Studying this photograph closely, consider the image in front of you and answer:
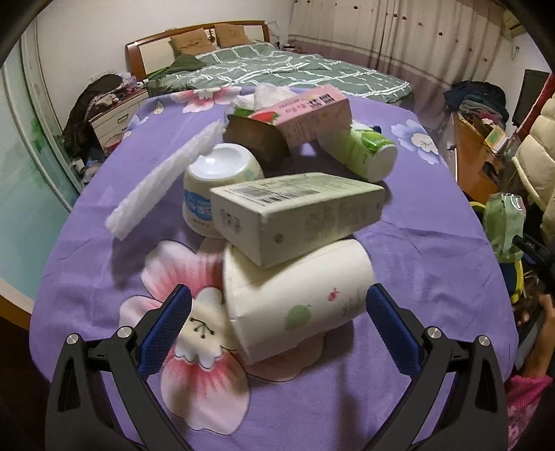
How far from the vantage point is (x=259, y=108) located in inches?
9.35

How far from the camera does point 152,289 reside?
0.510 feet

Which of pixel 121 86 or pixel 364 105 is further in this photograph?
pixel 121 86

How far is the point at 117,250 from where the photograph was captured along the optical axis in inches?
6.87

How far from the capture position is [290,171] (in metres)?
0.246

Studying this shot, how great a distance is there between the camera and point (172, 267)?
169 mm

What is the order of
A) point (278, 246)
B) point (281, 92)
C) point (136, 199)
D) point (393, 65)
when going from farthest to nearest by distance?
point (393, 65) > point (281, 92) > point (136, 199) > point (278, 246)

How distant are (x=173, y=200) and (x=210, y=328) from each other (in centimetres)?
14.3

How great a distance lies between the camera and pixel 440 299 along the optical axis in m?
0.152

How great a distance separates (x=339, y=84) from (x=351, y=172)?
1140mm

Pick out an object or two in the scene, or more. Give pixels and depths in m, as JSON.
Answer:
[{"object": "white foam strip", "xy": [167, 180], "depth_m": 0.165}, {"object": "pink carton", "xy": [312, 114], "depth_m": 0.198}, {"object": "crumpled tissue", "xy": [267, 93], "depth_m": 0.249}, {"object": "white paper cup", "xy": [298, 302], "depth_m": 0.107}, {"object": "greenish carton", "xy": [298, 214], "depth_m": 0.108}, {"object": "upturned white tub", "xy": [222, 173], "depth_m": 0.163}]

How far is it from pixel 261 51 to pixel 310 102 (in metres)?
2.430

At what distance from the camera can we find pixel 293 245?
11.3cm

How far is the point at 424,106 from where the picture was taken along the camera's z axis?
1.903m

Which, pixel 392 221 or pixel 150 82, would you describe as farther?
pixel 150 82

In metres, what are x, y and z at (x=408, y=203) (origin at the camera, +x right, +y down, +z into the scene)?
(0.161, -0.031, 0.223)

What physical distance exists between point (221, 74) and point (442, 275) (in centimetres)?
153.4

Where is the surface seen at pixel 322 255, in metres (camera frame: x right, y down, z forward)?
(0.027, 0.016, 0.121)
